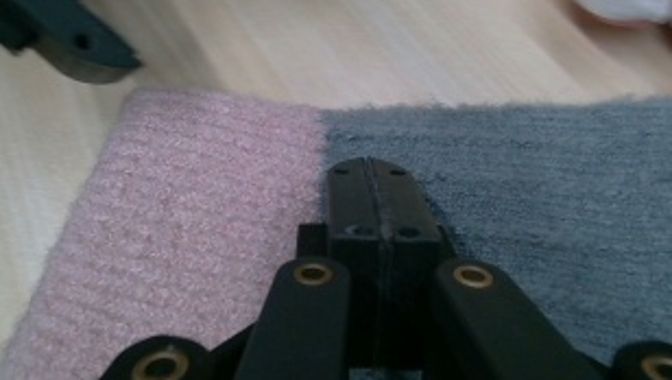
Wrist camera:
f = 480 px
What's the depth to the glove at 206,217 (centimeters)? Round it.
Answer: 10 centimeters.
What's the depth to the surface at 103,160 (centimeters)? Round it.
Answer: 13 centimeters.
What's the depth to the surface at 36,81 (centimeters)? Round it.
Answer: 14 centimeters.
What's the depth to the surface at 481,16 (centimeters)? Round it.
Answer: 14 centimeters.
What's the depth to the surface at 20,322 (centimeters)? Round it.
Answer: 12 centimeters.
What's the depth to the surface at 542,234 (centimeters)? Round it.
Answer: 9 centimeters.
